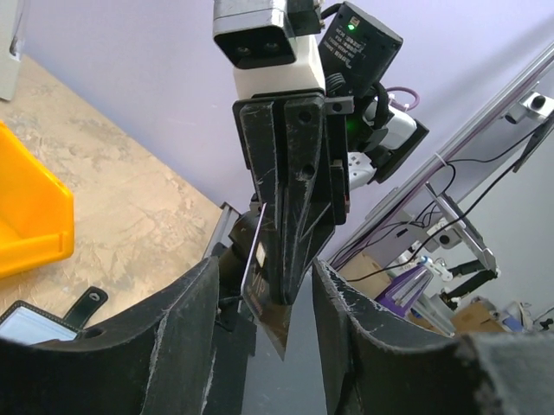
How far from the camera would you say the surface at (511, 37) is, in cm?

68.3 cm, roughly.

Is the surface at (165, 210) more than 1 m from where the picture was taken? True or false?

false

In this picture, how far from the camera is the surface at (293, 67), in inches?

Maybe 8.1 in.

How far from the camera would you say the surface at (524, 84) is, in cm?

It's 69.0 cm away.

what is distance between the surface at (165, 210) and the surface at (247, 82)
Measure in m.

Roughly 0.446 m in a straight line.

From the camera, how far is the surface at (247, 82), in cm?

It's roughly 21.7 cm from the lens.

